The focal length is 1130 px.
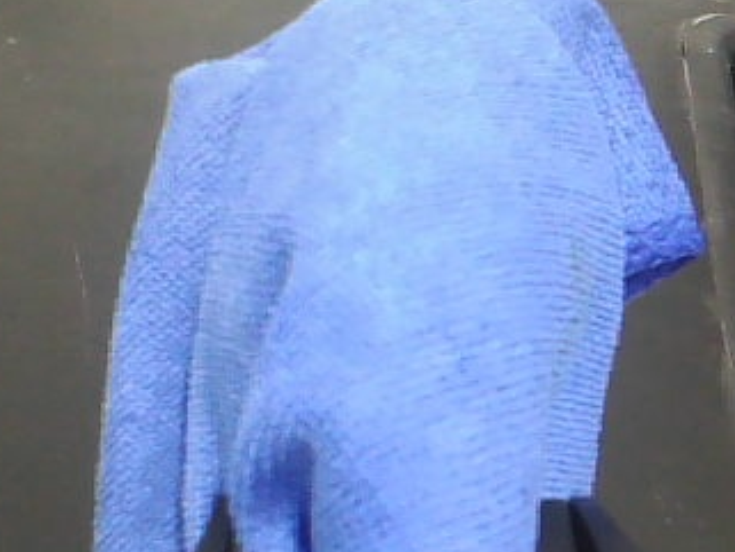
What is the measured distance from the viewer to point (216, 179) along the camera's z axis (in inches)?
5.52

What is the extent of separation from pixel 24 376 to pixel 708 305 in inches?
11.00

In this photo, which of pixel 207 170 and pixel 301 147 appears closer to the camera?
pixel 301 147

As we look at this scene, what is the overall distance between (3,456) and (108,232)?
123mm

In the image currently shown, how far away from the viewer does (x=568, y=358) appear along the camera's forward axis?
0.117m

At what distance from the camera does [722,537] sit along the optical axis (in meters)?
0.395

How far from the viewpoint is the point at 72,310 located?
45.9cm

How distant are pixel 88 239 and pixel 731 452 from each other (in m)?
0.276

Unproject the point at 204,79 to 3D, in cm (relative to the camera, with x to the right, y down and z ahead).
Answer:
(-2.1, -2.6, 14.9)

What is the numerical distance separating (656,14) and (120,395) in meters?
0.590

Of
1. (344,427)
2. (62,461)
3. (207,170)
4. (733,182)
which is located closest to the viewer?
(344,427)

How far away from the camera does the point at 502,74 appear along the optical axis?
0.407 feet

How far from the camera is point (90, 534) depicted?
1.253ft

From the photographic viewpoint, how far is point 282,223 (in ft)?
0.379

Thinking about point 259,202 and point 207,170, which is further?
point 207,170

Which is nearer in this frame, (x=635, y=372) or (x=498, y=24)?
(x=498, y=24)

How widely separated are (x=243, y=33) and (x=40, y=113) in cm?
12.5

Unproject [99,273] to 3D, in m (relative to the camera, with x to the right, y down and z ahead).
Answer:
(-0.110, -0.001, 0.476)

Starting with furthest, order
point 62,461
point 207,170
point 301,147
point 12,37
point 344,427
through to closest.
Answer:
1. point 12,37
2. point 62,461
3. point 207,170
4. point 301,147
5. point 344,427

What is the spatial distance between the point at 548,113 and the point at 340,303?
0.120 feet

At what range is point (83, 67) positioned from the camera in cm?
58.8

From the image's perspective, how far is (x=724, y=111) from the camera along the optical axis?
1.956 feet

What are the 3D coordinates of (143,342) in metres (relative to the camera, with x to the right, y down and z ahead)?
(-0.027, 0.008, 0.142)
